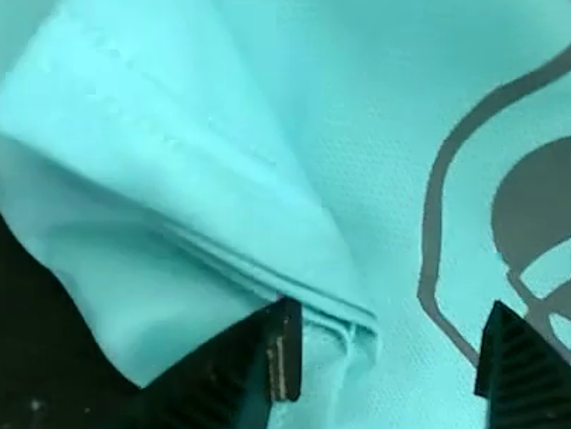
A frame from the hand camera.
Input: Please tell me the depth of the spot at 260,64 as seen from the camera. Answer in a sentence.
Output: The spot at 260,64 sits about 0.138m away.
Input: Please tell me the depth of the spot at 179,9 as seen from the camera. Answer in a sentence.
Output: The spot at 179,9 sits about 0.129m away.
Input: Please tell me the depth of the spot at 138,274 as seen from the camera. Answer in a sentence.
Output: The spot at 138,274 sits about 0.142m away.
